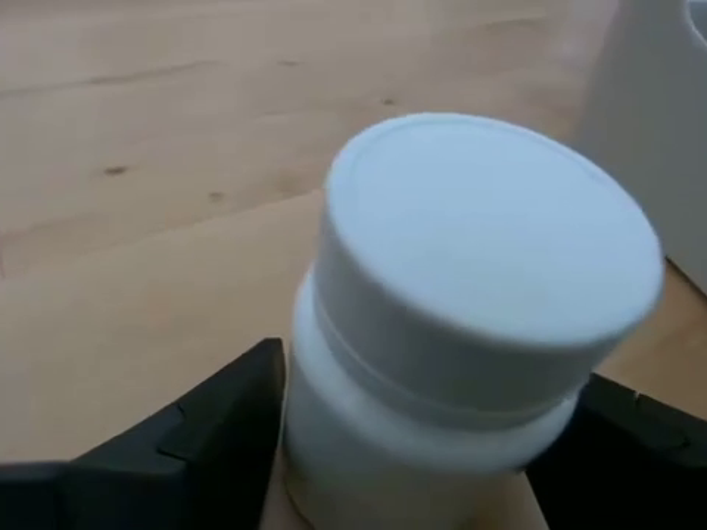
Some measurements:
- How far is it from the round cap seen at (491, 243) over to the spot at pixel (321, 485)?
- 0.050 meters
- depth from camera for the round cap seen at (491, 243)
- 0.058 meters
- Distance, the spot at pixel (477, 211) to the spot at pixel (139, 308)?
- 0.087 meters
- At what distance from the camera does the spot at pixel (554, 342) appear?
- 0.050 meters
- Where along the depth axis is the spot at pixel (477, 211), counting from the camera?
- 0.061 meters
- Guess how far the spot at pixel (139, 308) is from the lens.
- 0.113 meters
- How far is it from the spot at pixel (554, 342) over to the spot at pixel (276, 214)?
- 0.102 meters
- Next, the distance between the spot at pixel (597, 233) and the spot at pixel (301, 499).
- 0.069 meters
